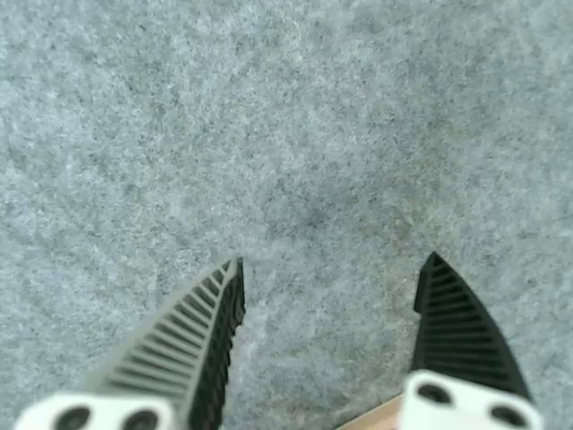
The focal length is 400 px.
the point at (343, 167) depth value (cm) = 17.7
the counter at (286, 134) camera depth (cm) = 16.8
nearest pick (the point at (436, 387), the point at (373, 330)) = point at (436, 387)
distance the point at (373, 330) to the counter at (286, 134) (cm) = 10.9
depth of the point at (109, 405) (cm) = 6.9
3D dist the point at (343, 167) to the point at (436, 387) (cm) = 11.9
